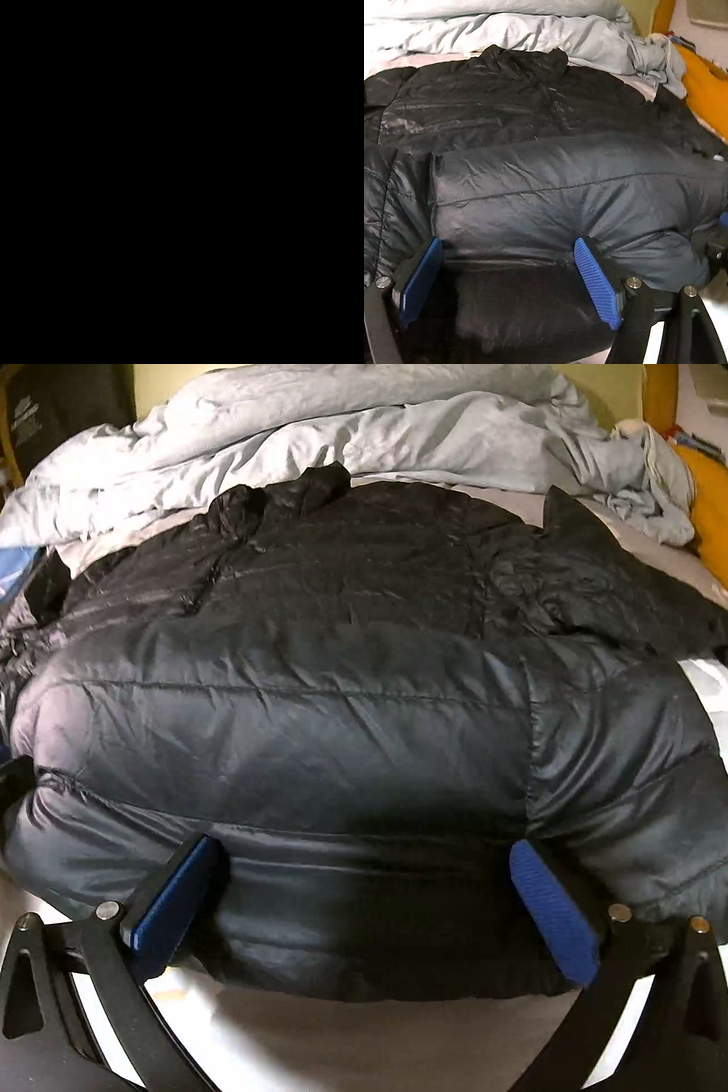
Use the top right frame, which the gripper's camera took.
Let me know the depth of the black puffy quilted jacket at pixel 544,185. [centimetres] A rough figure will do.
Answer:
Approx. 12 centimetres.
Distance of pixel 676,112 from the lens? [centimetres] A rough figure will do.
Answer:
Approx. 35 centimetres.
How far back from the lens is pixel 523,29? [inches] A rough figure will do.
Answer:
Approx. 17 inches.
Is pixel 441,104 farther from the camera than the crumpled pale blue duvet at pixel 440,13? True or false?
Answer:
False.
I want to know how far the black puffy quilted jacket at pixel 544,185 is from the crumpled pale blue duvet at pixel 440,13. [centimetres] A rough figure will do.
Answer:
Approx. 53 centimetres.
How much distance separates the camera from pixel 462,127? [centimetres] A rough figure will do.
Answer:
Approx. 18 centimetres.
